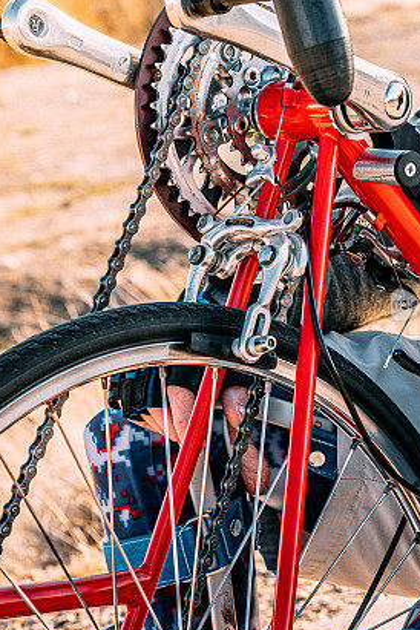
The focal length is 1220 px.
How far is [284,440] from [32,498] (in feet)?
4.92

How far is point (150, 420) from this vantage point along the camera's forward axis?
1.46m

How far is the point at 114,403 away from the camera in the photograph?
1447 mm

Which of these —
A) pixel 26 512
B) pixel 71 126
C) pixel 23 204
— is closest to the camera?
pixel 26 512

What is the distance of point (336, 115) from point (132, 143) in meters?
5.69

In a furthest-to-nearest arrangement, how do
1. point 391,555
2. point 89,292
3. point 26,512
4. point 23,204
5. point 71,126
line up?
point 71,126 → point 23,204 → point 89,292 → point 26,512 → point 391,555

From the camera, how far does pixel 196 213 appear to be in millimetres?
1451

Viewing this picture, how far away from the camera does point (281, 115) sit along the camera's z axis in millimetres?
1343

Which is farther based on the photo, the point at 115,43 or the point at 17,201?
the point at 17,201

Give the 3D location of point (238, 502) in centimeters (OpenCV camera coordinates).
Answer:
(4, 24, 154)

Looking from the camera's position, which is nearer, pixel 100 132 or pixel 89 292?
pixel 89 292

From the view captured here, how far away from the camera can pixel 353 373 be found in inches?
57.0

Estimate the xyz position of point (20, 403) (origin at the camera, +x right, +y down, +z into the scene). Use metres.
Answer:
(-0.18, 0.08, 1.15)

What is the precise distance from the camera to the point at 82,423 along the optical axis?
3.05 meters

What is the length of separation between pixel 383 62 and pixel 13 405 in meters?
6.68

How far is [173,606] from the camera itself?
1.51 m

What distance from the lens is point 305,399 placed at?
1.28m

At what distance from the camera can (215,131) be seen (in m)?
1.39

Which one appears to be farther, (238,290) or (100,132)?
(100,132)

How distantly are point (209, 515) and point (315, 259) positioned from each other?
338mm

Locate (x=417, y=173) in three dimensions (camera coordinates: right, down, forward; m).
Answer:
(0.24, -0.16, 1.39)

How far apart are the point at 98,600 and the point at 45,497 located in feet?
4.94

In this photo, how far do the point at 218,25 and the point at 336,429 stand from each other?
0.58 meters
